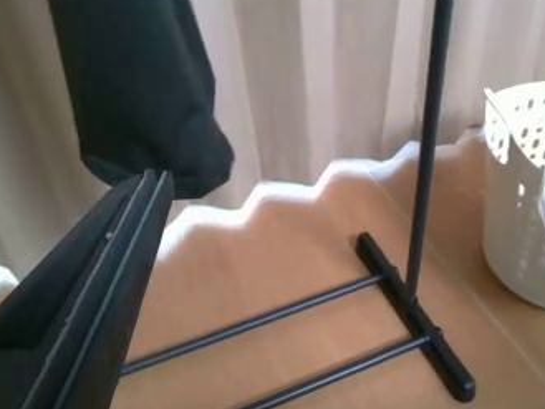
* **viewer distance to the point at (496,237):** 1.03 m.
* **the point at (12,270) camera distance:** 1.14 m.
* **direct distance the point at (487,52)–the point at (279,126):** 0.56 m.
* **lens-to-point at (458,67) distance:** 1.29 m.
